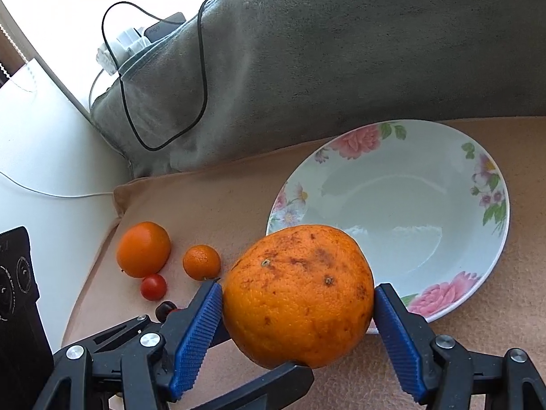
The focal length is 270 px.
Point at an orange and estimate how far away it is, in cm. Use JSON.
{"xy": [299, 295], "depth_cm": 10.0}
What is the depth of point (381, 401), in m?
0.13
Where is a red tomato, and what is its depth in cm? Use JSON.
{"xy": [153, 287], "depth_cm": 27.4}
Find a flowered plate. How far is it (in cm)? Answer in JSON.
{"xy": [415, 190], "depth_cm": 20.1}
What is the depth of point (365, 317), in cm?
10.5
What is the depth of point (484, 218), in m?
0.14
